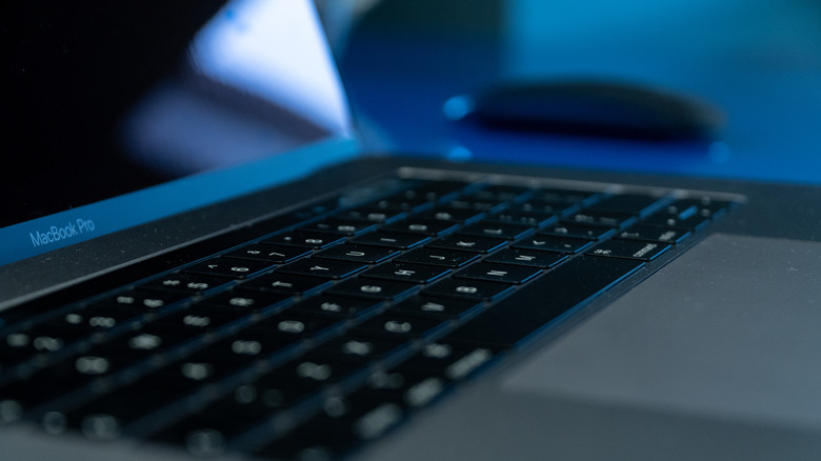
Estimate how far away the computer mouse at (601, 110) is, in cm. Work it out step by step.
Opposite edges: (450, 97), (723, 117)
True span ≈ 9.2 cm
Apparent span = √((723 - 450)² + (117 - 97)²) = 274 px
Focal length ≈ 1930 px
Depth = focal length × true span / apparent span = 1930 × 9.2 / 274 = 64.8 cm
